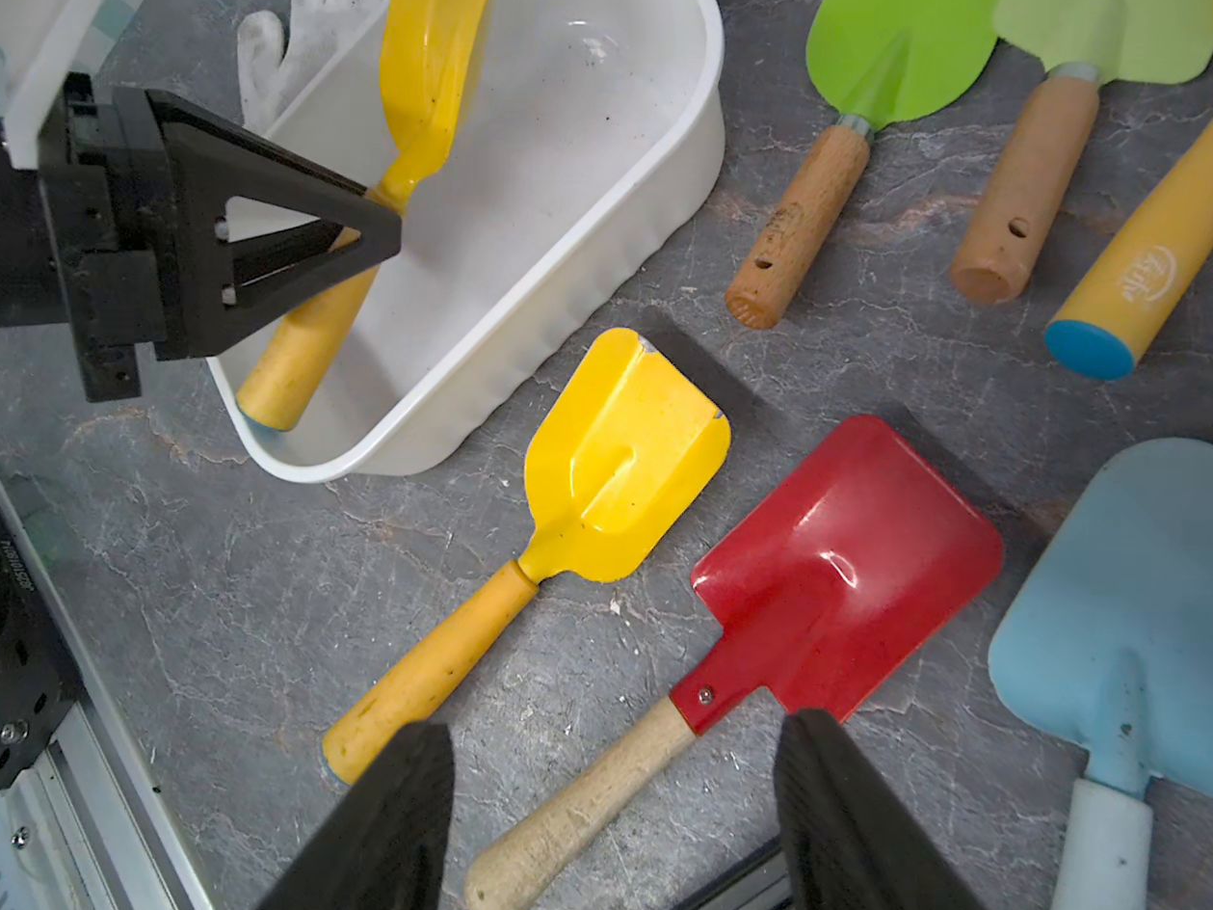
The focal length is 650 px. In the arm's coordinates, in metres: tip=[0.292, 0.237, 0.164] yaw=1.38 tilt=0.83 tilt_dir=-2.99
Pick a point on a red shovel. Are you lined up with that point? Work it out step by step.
Red shovel: pixel (834, 573)
Spot straight below the gripper: (762, 683)
Offset right in the picture ≈ 0.027 m
Offset up in the picture ≈ 0.035 m
Picture right, in the arm's axes = (cos(yaw), sin(yaw)) = (cos(1.38), sin(1.38)) = (0.190, 0.982)
Picture up, in the arm's axes = (-sin(yaw), cos(yaw)) = (-0.982, 0.190)
Move = offset right * picture right + offset up * picture up = 0.027 * (0.190, 0.982) + 0.035 * (-0.982, 0.190) = (-0.029, 0.033) m
Goal = tip + move = (0.292, 0.237) + (-0.029, 0.033) = (0.263, 0.270) m
Length of the move = sqrt((-0.029)^2 + 0.033^2) = 0.044 m
Lined up (within 0.02 m)? 0.044 >= 0.02, so no
